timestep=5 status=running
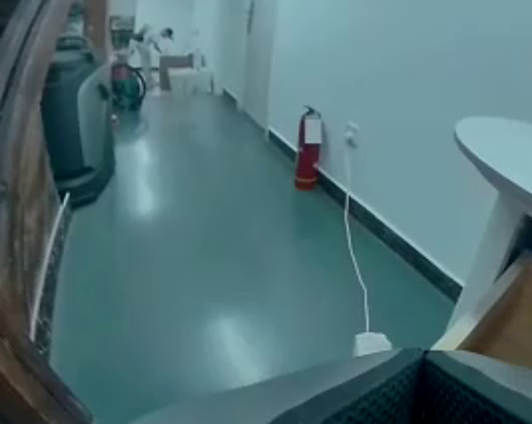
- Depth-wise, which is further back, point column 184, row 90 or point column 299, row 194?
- point column 184, row 90
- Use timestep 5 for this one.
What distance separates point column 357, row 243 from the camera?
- around 4 feet
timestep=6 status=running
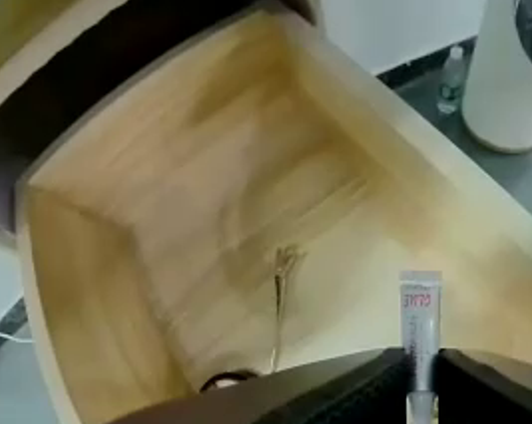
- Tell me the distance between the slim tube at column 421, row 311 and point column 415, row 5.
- around 3 feet
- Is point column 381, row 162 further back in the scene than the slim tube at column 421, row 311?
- yes
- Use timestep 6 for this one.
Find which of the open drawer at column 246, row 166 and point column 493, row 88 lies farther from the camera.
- point column 493, row 88
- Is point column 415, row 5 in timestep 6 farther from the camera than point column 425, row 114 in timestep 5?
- no
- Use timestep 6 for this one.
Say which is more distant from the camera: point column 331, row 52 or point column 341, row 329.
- point column 341, row 329
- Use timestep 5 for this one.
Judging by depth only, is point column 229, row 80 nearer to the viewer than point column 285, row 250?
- no
